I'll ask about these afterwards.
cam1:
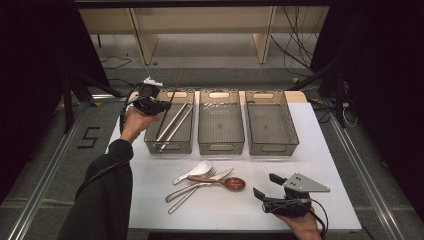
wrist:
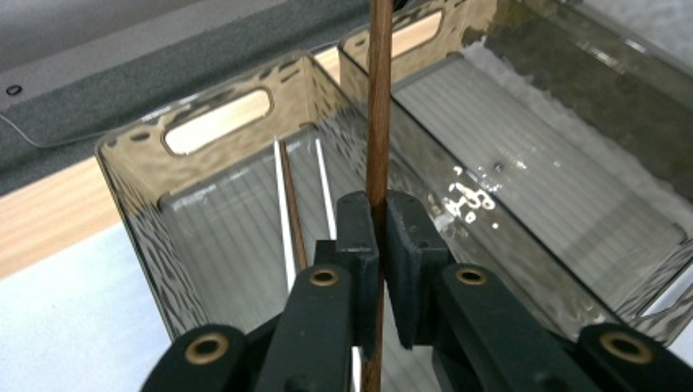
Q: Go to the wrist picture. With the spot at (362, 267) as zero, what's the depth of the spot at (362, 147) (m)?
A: 0.183
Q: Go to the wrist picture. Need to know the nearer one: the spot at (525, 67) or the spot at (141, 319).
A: spot at (141, 319)
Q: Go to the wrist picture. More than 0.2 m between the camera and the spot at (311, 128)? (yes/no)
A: yes
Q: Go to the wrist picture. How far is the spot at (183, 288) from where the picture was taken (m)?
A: 0.224
